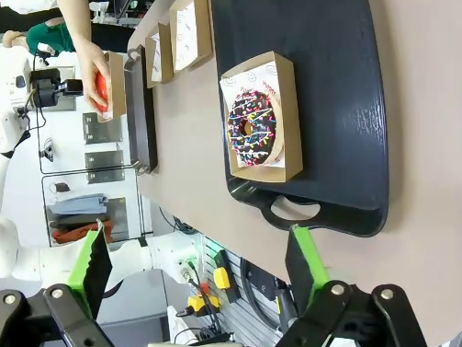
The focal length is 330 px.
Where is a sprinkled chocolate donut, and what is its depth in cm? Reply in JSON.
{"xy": [251, 115], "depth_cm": 38.9}
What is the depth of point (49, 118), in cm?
429.8
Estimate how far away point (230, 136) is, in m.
0.441
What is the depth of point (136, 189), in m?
4.656
